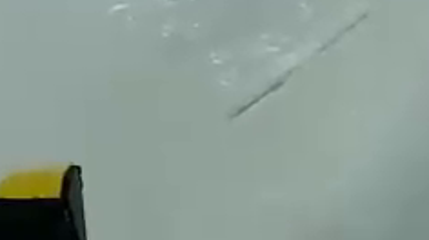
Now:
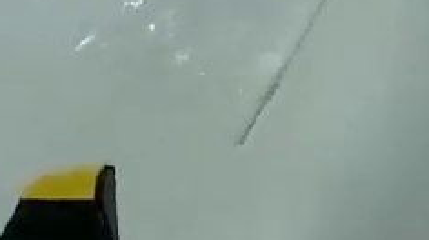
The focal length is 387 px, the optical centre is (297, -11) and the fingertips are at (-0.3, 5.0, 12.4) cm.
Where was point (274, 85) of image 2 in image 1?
[276, 85]
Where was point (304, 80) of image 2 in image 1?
[305, 90]
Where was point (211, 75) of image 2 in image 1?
[221, 66]
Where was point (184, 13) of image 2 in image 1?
[215, 12]
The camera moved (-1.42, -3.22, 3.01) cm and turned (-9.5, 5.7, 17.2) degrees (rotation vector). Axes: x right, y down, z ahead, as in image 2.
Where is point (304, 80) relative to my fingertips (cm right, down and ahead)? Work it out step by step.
Match in image 1: (305, 90)
Lens distortion: small
Corrected for the turn = (305, 90) rotated by (9.5, -5.7, -17.2) degrees = (287, 24)
Shift in y = 24 - 80 = -56 px
Pixels from centre = 24 - (-11) = 35 px
Depth = (focal length * move down - pixels from centre * move ahead) / shift = (387 * (-3.22) - 35 * 3.01) / (-56) = (-1246.14 - 105.35) / (-56) = -1351.49 / (-56) = 24.1 cm
Right of the camera: about 0.5 cm
Down from the camera: about 5.9 cm
Offset = (right, down, depth) - fingertips = (0.5, 5.9, 24.1) - (-0.3, 5.0, 12.4) = (0.8, 0.9, 11.7) cm
Would the fingertips close on that exact spot? no
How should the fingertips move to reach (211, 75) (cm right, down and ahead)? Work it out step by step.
Match in image 1: (221, 66)
Lens distortion: small
Corrected for the turn = (221, 66) rotated by (9.5, -5.7, -17.2) degrees = (200, 27)
Shift in y = 27 - 75 = -48 px
Pixels from centre = 27 - (-11) = 38 px
Depth = (focal length * move down - pixels from centre * move ahead) / shift = (387 * (-3.22) - 38 * 3.01) / (-48) = (-1246.14 - 114.38) / (-48) = -1360.52 / (-48) = 28.3 cm
Right of the camera: about -6.5 cm
Down from the camera: about 6.5 cm
Offset = (right, down, depth) - fingertips = (-6.5, 6.5, 28.3) - (-0.3, 5.0, 12.4) = (-6.2, 1.5, 15.9) cm
Would the fingertips close on that exact spot? no
